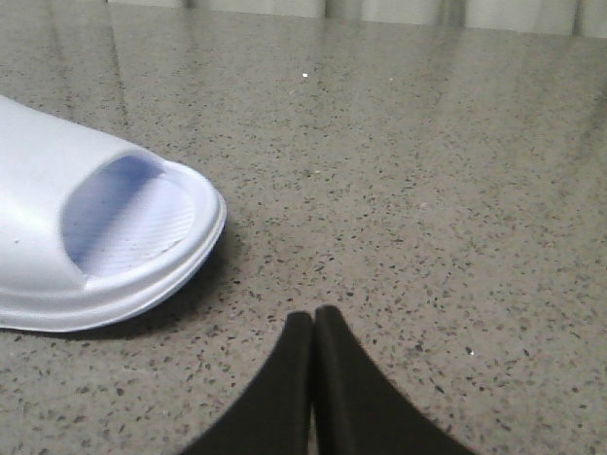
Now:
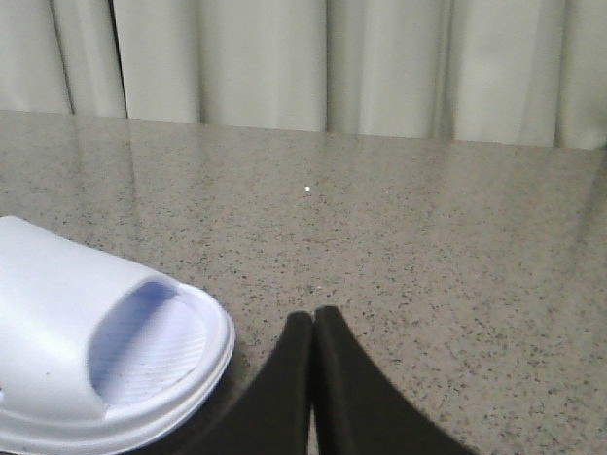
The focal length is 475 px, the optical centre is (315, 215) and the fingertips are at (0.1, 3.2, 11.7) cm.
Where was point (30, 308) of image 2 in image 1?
out of view
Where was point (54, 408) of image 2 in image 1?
[28, 279]
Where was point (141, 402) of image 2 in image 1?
[124, 273]
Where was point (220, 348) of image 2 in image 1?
[209, 221]
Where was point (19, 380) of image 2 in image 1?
out of view
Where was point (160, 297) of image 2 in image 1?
[145, 176]
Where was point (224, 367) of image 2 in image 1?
[214, 241]
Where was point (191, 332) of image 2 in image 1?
[178, 209]
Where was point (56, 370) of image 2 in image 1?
[26, 238]
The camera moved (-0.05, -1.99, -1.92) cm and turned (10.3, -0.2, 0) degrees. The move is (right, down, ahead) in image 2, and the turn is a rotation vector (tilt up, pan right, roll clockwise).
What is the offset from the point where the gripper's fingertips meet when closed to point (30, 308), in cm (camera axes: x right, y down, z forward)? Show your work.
Match in image 1: out of view, so can't triangulate
Estimated depth: about 18.5 cm
Right of the camera: about -10.9 cm
Down from the camera: about 3.6 cm
Offset = (right, down, depth) - fingertips = (-10.9, 3.6, 18.5) - (0.1, 3.2, 11.7) = (-11.0, 0.4, 6.8) cm
If I closed now, would that point be between the fingertips? no
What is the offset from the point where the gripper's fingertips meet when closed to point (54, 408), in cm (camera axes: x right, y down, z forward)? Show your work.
Match in image 1: (28, 279)
Lens distortion: small
With the camera's turn undone = (28, 279) rotated by (-10.3, 0.2, 0) degrees = (18, 369)
Parallax in y = 369 - 408 = -39 px
Pixels from centre = 369 - 215 = 154 px
Depth = (focal length * move down - pixels from centre * move ahead) / parallax = (475 * (-1.99) - 154 * (-1.92)) / (-39) = (-945.25 - (-295.68)) / (-39) = -649.57 / (-39) = 16.7 cm
Right of the camera = (x - centre x) * depth / focal length = (54 - 315) * 16.7 / 475 = -9.2 cm
Down from the camera = (y - centre y) * depth / focal length = (408 - 215) * 16.7 / 475 = 6.8 cm
Offset = (right, down, depth) - fingertips = (-9.2, 6.8, 16.7) - (0.1, 3.2, 11.7) = (-9.3, 3.6, 5.0) cm
If I closed now, would that point be between the fingertips? no
